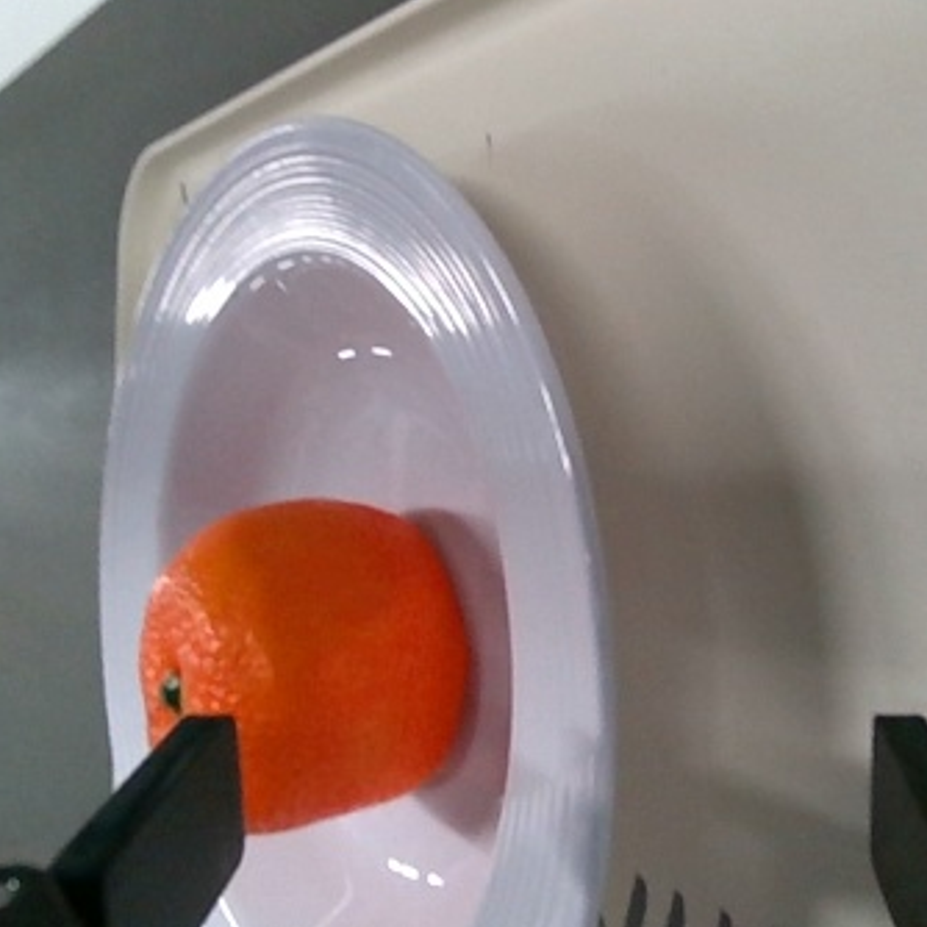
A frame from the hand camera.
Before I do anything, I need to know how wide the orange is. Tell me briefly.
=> The orange: about 0.07 metres.
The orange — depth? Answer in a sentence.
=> I'd estimate 0.21 metres.
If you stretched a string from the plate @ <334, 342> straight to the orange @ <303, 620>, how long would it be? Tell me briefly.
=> Close to 0.09 metres.
